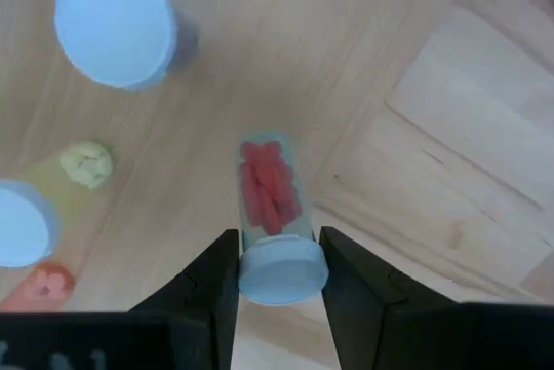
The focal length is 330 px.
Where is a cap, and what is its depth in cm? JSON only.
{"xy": [117, 34], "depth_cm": 7.5}
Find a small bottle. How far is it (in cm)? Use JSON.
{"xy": [14, 212], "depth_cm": 9.1}
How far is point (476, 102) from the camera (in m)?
0.188
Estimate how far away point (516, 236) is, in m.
0.220
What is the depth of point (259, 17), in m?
0.130
